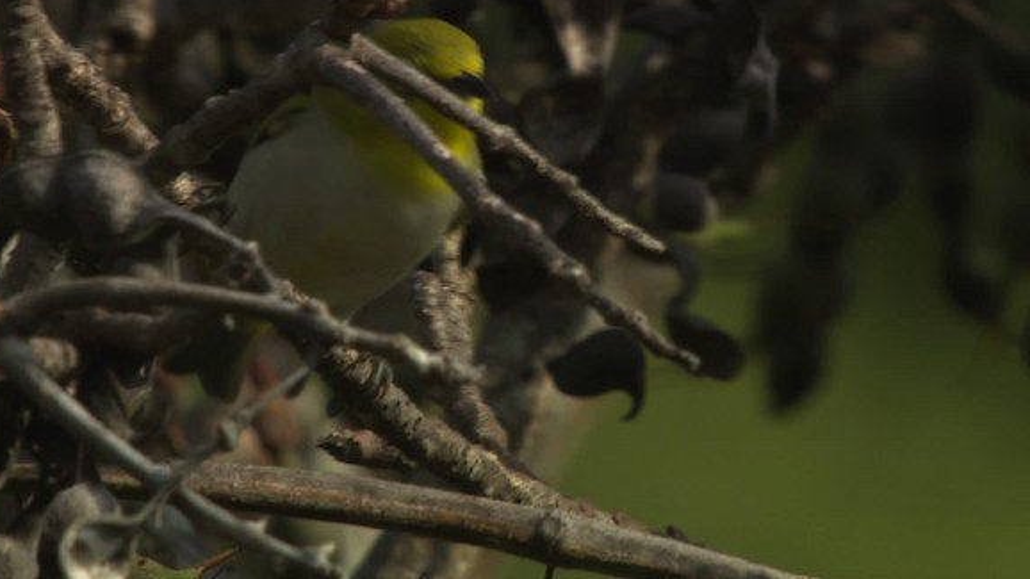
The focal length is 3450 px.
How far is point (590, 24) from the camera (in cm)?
84.7
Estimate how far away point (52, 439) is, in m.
0.542
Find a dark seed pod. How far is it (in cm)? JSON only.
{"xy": [603, 367], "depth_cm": 76.4}
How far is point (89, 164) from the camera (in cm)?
54.3
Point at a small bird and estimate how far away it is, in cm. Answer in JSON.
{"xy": [350, 189], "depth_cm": 86.2}
